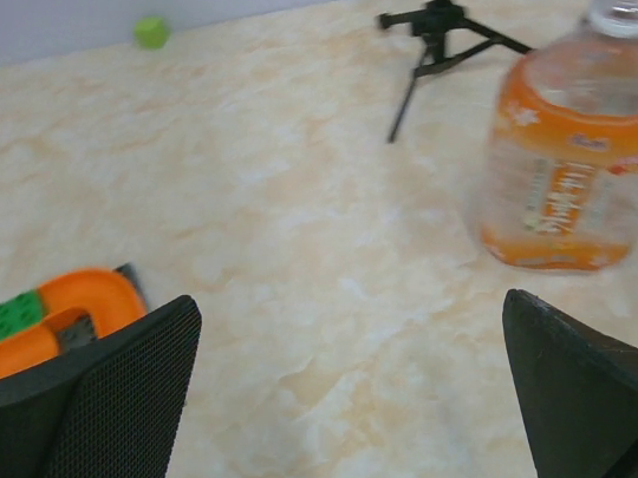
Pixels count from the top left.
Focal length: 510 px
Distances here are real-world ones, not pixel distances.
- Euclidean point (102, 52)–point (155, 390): 59 cm
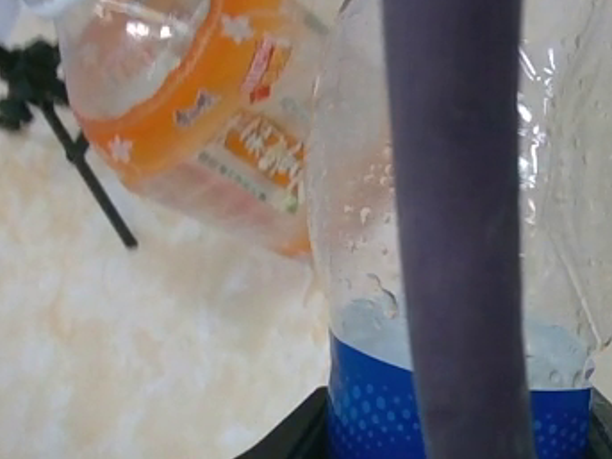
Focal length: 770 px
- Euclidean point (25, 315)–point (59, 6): 32 cm
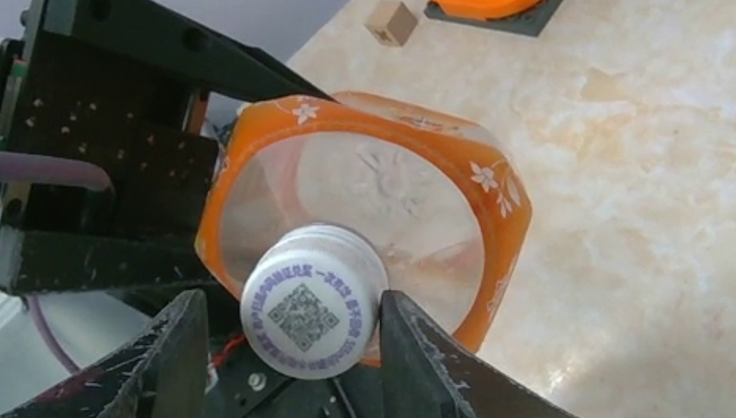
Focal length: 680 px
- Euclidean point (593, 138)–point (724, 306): 15 cm
